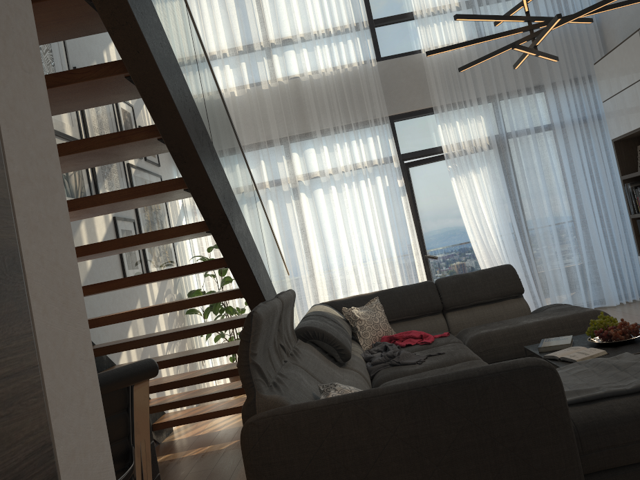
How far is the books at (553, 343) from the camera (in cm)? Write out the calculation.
Endpoints: (538, 346), (572, 342)
True size ≈ 19.6 cm
Apparent size = √((572 − 538)² + (346 − 342)²) = 34 px
Focal length ≈ 610 px
Distance = focal length × true size / apparent size = 610 × 19.6 / 34 = 351.6 cm
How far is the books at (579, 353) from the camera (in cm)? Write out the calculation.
Endpoints: (548, 359), (601, 349)
True size ≈ 28.4 cm
Apparent size = √((601 − 548)² + (359 − 349)²) = 54 px
Distance = focal length × true size / apparent size = 610 × 28.4 / 54 = 320.8 cm
